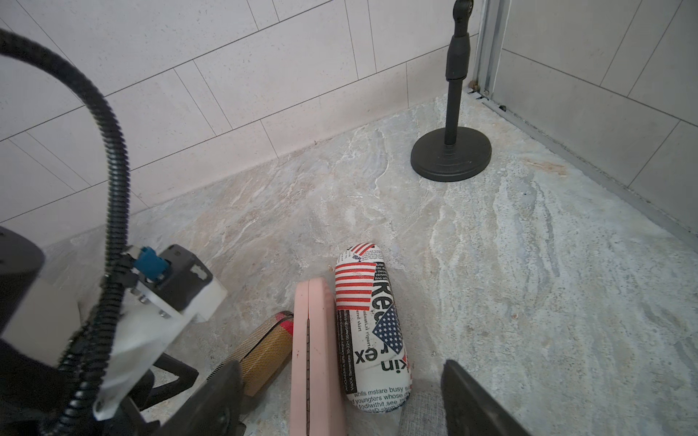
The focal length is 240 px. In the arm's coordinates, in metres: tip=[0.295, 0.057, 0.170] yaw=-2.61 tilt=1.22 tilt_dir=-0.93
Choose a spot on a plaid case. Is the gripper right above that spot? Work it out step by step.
Plaid case: pixel (264, 347)
Spot straight below the gripper: (392, 425)
Error right in the image: about -0.102 m
Error up in the image: about 0.051 m
Image right, in the arm's axes = (cos(yaw), sin(yaw)) = (cos(-2.61), sin(-2.61)) = (-0.862, -0.507)
Image up, in the arm's axes = (-sin(yaw), cos(yaw)) = (0.507, -0.862)
Move = error right * image right + error up * image up = -0.102 * (-0.862, -0.507) + 0.051 * (0.507, -0.862) = (0.114, 0.008) m
Goal = tip + move = (0.295, 0.057) + (0.114, 0.008) = (0.409, 0.065) m
Distance to move = sqrt(0.114^2 + 0.008^2) = 0.114 m
Lined up (within 0.02 m)? 0.114 >= 0.02, so no
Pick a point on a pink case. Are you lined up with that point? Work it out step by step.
Pink case: pixel (313, 358)
Spot straight below the gripper: (392, 425)
Error right in the image: about -0.048 m
Error up in the image: about 0.034 m
Image right, in the arm's axes = (cos(yaw), sin(yaw)) = (cos(-2.61), sin(-2.61)) = (-0.862, -0.507)
Image up, in the arm's axes = (-sin(yaw), cos(yaw)) = (0.507, -0.862)
Move = error right * image right + error up * image up = -0.048 * (-0.862, -0.507) + 0.034 * (0.507, -0.862) = (0.059, -0.005) m
Goal = tip + move = (0.295, 0.057) + (0.059, -0.005) = (0.354, 0.052) m
Distance to move = sqrt(0.059^2 + (-0.005)^2) = 0.059 m
Lined up (within 0.02 m)? 0.059 >= 0.02, so no
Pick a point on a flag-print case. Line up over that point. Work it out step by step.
Flag-print case: pixel (369, 325)
Spot straight below the gripper: (392, 425)
Error right in the image: about -0.007 m
Error up in the image: about 0.067 m
Image right, in the arm's axes = (cos(yaw), sin(yaw)) = (cos(-2.61), sin(-2.61)) = (-0.862, -0.507)
Image up, in the arm's axes = (-sin(yaw), cos(yaw)) = (0.507, -0.862)
Move = error right * image right + error up * image up = -0.007 * (-0.862, -0.507) + 0.067 * (0.507, -0.862) = (0.040, -0.054) m
Goal = tip + move = (0.295, 0.057) + (0.040, -0.054) = (0.335, 0.003) m
Distance to move = sqrt(0.040^2 + (-0.054)^2) = 0.067 m
Lined up before the move (within 0.02 m)? 0.067 >= 0.02, so no
